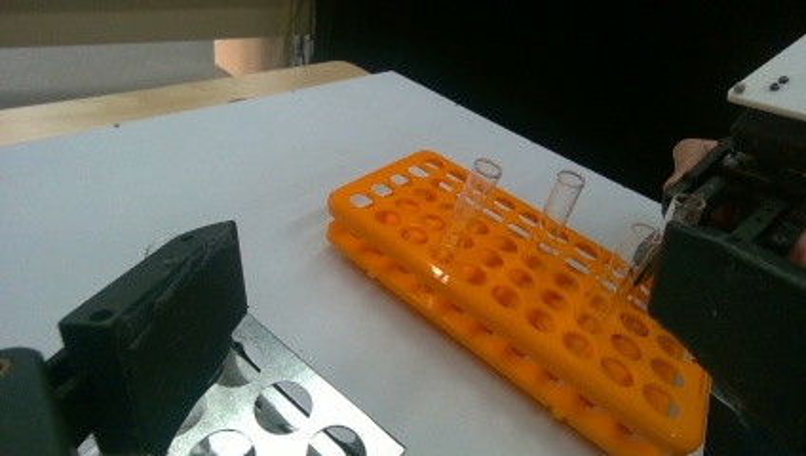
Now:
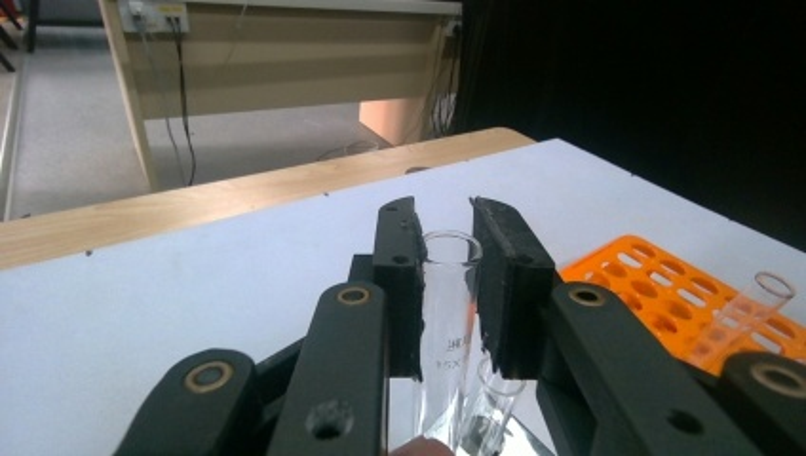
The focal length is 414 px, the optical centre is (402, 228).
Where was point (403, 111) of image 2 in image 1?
[263, 52]
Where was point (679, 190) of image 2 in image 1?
[518, 126]
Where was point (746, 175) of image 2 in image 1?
[567, 110]
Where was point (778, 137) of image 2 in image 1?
[588, 76]
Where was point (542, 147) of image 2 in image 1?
[375, 78]
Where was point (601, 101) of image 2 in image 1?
[452, 42]
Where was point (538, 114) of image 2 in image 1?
[397, 55]
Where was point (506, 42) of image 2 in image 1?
out of view
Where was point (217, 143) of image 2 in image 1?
[26, 88]
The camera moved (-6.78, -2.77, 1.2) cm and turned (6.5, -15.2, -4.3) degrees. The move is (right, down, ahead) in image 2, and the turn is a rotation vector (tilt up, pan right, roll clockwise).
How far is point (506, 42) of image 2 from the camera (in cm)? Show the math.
Match in image 1: out of view, so can't triangulate
Estimated depth ~ 137.8 cm
